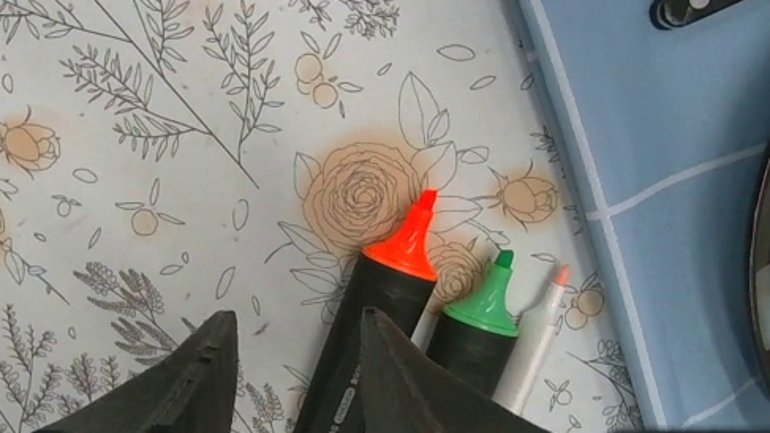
the white pen at pixel (536, 326) horizontal side vs hand ... Right.
gripper approach offset of the white pen at pixel (536, 326) ... 0.037 m.
